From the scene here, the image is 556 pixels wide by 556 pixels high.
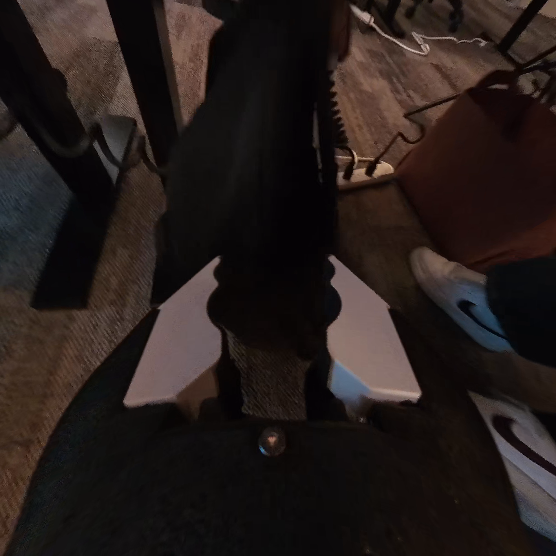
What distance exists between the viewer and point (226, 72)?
0.558ft

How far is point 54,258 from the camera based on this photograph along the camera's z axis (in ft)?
1.504

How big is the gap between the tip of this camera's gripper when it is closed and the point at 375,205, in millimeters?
681

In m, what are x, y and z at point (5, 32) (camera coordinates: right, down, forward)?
(-0.336, -0.302, 0.288)

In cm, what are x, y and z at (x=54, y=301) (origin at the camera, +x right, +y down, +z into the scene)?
(-40.6, 4.3, 42.3)

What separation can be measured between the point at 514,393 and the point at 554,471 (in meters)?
0.249

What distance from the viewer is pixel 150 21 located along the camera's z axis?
27.7 centimetres

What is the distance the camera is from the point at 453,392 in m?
0.063

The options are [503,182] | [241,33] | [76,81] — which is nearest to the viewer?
[241,33]

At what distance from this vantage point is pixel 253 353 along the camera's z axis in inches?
18.17

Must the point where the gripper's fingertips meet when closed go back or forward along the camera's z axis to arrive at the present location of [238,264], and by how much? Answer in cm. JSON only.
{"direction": "forward", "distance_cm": 4.7}

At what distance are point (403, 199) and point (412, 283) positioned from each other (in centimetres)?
31.2

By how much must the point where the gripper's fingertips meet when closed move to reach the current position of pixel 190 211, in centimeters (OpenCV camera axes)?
(-7.9, -4.6, 5.8)

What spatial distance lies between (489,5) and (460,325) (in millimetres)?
3998

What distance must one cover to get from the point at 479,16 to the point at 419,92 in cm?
218.0

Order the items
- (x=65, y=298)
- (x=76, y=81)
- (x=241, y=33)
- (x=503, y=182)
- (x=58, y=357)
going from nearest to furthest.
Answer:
(x=241, y=33) < (x=58, y=357) < (x=65, y=298) < (x=503, y=182) < (x=76, y=81)

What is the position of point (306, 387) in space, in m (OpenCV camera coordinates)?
(0.056, 0.212, 0.451)

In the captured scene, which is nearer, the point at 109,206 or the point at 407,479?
the point at 407,479

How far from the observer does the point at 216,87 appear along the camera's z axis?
0.575 ft

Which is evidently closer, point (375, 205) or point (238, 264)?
point (238, 264)

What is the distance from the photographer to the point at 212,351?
0.241ft

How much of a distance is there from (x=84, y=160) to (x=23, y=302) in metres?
0.286

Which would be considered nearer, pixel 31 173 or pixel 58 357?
pixel 58 357

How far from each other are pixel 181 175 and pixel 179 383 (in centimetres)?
19.4

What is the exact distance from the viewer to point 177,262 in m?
0.256

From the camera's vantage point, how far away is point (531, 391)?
53.3cm

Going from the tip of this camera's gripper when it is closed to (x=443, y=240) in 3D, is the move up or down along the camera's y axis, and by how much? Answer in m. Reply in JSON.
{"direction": "up", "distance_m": 0.093}
